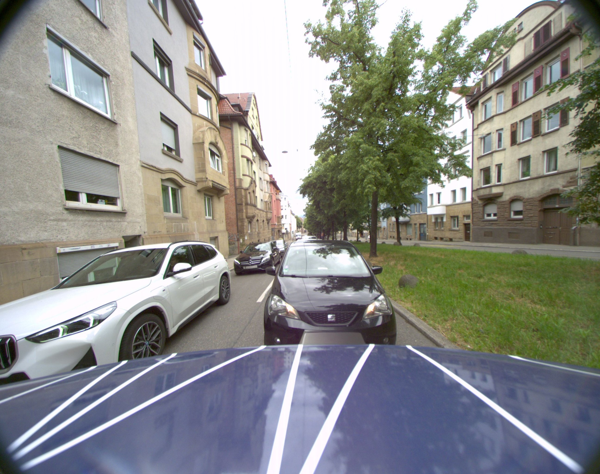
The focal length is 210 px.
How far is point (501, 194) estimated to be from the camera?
19524 millimetres

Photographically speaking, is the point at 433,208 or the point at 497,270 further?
the point at 433,208

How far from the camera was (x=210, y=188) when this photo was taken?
1334 cm

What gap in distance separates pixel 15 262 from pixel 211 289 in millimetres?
4537

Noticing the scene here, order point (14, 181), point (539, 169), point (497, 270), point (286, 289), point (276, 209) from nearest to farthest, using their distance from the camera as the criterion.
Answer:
point (286, 289), point (14, 181), point (497, 270), point (539, 169), point (276, 209)

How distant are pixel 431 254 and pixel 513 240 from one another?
14.0m

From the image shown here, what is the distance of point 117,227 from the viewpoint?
292 inches

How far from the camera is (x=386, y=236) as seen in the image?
159ft

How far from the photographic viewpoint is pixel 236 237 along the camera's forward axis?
22.6 metres

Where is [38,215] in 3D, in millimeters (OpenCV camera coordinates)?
(-6553, -606, 5264)

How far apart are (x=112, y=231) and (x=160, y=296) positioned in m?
6.20

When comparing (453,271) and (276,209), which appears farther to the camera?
(276,209)

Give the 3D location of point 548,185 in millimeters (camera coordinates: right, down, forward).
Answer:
(18595, -4031, 15856)

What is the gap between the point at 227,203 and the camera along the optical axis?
878 inches

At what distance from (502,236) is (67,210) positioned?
94.9 ft

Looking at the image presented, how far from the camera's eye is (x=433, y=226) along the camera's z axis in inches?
1199

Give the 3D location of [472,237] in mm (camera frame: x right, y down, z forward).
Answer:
(18979, -170, 23294)

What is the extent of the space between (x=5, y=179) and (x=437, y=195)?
112 ft

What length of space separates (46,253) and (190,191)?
306 inches

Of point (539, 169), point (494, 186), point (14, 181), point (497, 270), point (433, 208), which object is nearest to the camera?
point (14, 181)

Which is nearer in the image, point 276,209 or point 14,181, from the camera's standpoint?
point 14,181

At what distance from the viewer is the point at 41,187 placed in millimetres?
5328

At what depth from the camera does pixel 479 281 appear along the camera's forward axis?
17.9 feet
